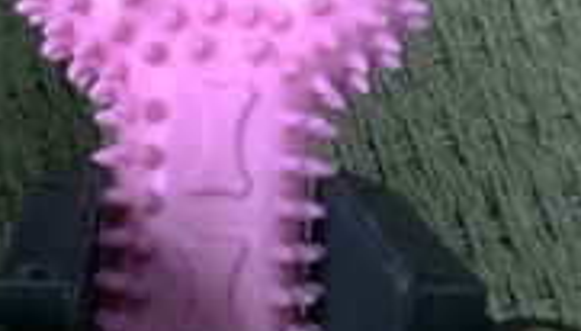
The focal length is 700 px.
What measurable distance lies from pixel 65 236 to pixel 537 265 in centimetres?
15.9

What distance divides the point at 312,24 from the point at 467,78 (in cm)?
13.2

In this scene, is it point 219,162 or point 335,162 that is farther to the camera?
point 335,162

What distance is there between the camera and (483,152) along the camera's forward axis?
0.671ft

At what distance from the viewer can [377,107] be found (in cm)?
20.3

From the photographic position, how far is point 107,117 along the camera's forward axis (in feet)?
0.257

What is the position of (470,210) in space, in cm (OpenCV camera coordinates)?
(4.7, 1.2, 20.3)

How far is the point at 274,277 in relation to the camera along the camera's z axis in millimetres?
78

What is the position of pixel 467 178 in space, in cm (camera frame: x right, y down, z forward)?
(4.6, 0.4, 20.4)

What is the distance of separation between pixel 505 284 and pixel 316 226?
0.414 feet

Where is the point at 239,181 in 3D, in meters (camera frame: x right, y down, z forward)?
(-0.006, 0.002, 0.077)

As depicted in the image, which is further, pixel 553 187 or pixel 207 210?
pixel 553 187

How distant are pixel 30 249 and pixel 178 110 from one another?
0.022 metres

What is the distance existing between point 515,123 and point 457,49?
0.082 ft

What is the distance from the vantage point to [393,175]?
202 mm

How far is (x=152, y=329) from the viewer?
76mm

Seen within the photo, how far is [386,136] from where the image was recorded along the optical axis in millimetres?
203

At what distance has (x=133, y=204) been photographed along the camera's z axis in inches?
3.01

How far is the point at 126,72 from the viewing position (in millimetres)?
76

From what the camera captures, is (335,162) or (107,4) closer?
(107,4)

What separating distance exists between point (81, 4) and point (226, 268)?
0.109ft
